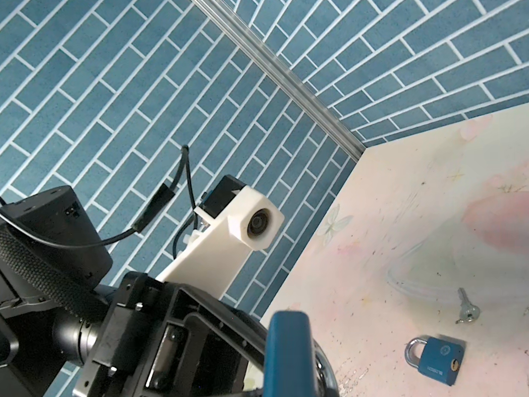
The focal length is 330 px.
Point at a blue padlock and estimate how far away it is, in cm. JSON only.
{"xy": [440, 361], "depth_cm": 32.9}
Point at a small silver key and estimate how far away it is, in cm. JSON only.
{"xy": [469, 312], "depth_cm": 35.0}
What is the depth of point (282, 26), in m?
0.668
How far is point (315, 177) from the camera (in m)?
0.840
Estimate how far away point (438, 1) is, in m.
0.439
